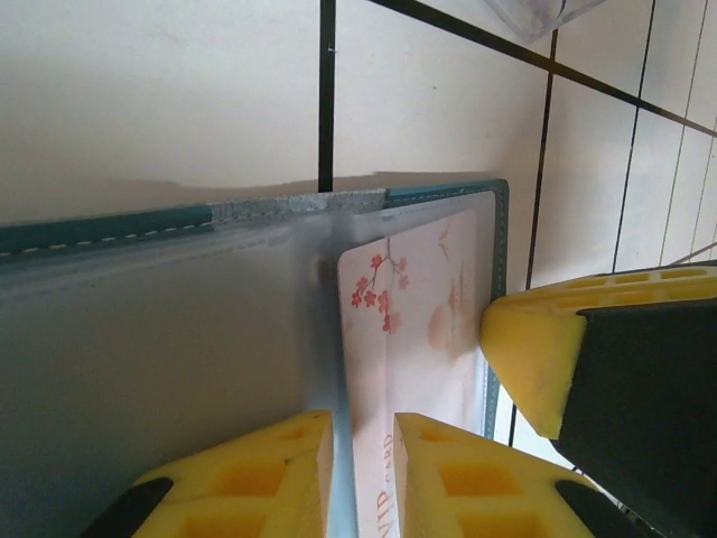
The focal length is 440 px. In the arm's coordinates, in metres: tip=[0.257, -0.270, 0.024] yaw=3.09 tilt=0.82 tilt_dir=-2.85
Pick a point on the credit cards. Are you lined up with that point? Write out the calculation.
Credit cards: at (413, 325)
Spot straight below the gripper: (340, 420)
Error right in the picture ≈ 0.026 m
Error up in the picture ≈ 0.016 m
Picture right, in the arm's axes = (cos(yaw), sin(yaw)) = (cos(3.09), sin(3.09)) = (-0.999, 0.052)
Picture up, in the arm's axes = (-sin(yaw), cos(yaw)) = (-0.052, -0.999)
Move = error right · picture right + error up · picture up = 0.026 · (-0.999, 0.052) + 0.016 · (-0.052, -0.999) = (-0.027, -0.015) m
New position = tip + move = (0.257, -0.270) + (-0.027, -0.015) = (0.230, -0.285) m
Length of the move = √((-0.027)² + (-0.015)²) = 0.031 m
Lined up (within 0.02 m)? 0.031 ≥ 0.02, so no
